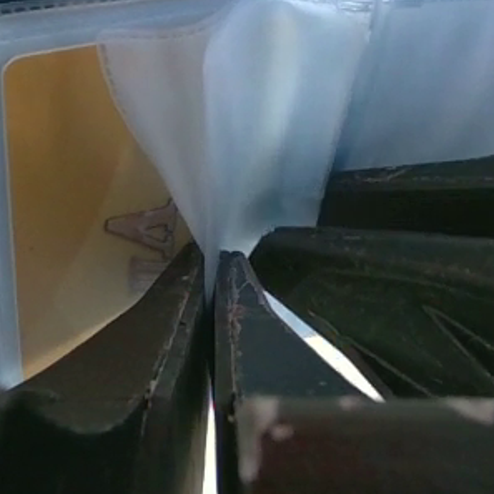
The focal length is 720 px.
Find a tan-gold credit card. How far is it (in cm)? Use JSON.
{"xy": [98, 225], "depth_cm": 13.6}
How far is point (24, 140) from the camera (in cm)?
11.9
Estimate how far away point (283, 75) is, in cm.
13.1
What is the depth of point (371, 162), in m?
0.157
